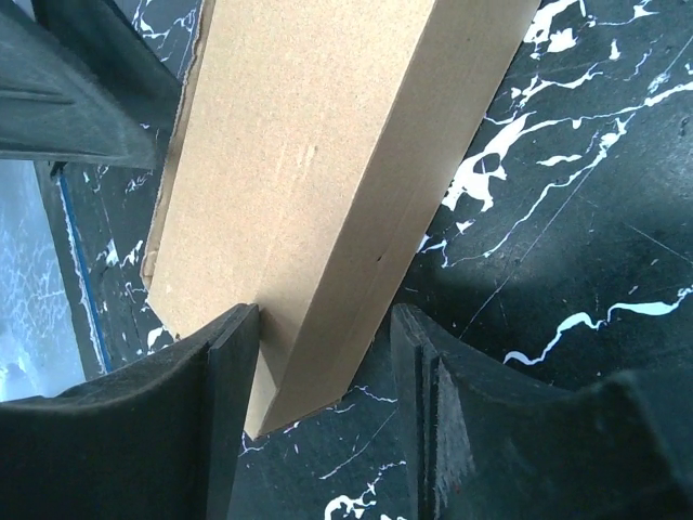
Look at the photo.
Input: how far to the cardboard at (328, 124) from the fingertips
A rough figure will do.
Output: Around 6 centimetres to the cardboard at (328, 124).
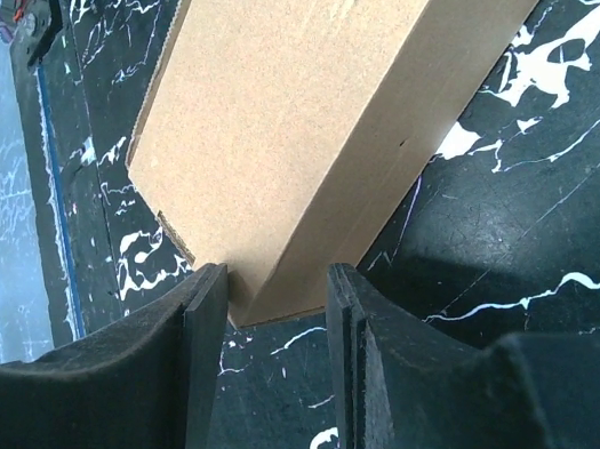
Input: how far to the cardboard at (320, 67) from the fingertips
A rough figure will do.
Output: Around 7 centimetres to the cardboard at (320, 67).
